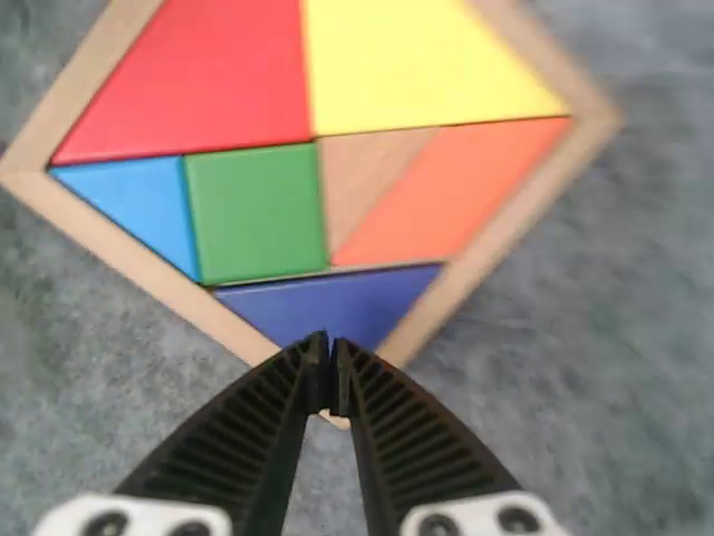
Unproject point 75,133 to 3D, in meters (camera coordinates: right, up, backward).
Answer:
(-0.072, 0.033, -0.133)

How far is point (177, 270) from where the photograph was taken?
145 mm

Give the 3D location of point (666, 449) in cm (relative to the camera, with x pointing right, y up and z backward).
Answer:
(10.9, -6.4, -17.5)

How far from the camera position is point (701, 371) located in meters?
0.170

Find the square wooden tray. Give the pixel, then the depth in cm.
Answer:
[60,111], 13.1 cm

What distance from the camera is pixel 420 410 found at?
0.100m

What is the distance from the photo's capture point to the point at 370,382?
109mm

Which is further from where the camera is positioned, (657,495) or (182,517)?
(657,495)

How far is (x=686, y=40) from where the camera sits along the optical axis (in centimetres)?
14.8

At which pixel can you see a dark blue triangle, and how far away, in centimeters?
[330,303], 14.9 centimeters

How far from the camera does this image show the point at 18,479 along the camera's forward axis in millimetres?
161

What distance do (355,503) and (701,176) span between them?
15.1 centimetres

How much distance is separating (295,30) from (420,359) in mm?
102

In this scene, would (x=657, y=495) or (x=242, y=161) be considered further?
(x=657, y=495)

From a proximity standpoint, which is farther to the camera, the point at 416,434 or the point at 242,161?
the point at 242,161

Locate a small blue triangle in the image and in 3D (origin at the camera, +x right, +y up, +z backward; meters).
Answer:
(127, 194), at (-0.061, 0.018, -0.138)

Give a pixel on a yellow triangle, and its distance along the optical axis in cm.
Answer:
(414,60), 13.5 cm

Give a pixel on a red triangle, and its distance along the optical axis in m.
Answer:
(201,77), 0.132 m

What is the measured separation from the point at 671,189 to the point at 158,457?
0.158m

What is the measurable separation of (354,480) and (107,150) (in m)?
0.125

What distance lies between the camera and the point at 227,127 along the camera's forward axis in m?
0.134

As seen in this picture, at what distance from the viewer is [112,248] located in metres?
0.140

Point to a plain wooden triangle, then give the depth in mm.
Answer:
[357, 185], 142 mm
